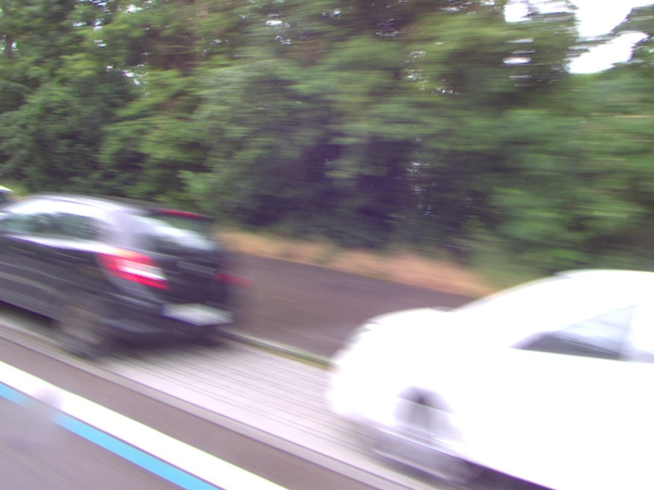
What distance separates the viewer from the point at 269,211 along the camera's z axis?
52.6ft

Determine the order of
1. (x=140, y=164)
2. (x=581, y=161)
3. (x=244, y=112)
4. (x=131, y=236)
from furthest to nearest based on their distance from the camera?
(x=140, y=164) > (x=244, y=112) > (x=581, y=161) > (x=131, y=236)

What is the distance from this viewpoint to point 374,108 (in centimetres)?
1037

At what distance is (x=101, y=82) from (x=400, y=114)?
46.7 ft

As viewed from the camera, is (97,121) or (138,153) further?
(97,121)

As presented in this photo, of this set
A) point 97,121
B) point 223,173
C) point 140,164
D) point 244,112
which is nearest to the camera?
point 244,112

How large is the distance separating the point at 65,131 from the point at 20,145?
3.06m

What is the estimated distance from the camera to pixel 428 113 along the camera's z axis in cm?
1042

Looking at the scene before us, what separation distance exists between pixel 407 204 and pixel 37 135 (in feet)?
48.7

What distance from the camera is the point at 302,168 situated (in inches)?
535

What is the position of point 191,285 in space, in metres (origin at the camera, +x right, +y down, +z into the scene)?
(-1.31, 0.37, 5.49)

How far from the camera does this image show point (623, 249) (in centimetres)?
1152

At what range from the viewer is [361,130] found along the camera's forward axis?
9587 mm

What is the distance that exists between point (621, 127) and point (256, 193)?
913 centimetres

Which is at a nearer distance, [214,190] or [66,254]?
[66,254]

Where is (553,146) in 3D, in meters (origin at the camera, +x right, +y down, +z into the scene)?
(4.41, -1.85, 10.39)

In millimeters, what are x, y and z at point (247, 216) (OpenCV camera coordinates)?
(-2229, -800, 15740)

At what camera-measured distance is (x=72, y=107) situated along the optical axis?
18306 mm

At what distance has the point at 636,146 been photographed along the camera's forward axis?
29.1 ft

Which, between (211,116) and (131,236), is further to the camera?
(211,116)

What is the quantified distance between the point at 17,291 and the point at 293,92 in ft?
24.1

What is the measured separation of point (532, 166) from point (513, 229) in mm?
1230

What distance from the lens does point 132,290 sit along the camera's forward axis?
5.06 metres
